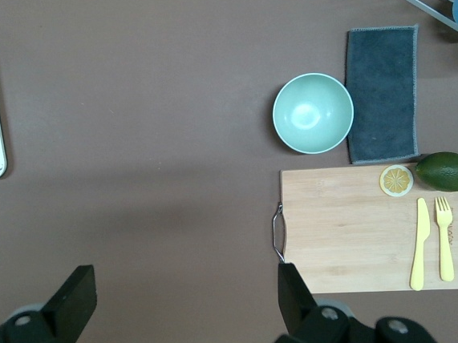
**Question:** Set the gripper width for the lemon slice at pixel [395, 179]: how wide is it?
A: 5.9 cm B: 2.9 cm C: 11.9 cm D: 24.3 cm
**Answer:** A: 5.9 cm

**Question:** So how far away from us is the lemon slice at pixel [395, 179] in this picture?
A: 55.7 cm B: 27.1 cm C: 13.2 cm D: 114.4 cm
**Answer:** A: 55.7 cm

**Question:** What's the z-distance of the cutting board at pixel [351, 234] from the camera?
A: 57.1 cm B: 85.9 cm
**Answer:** A: 57.1 cm

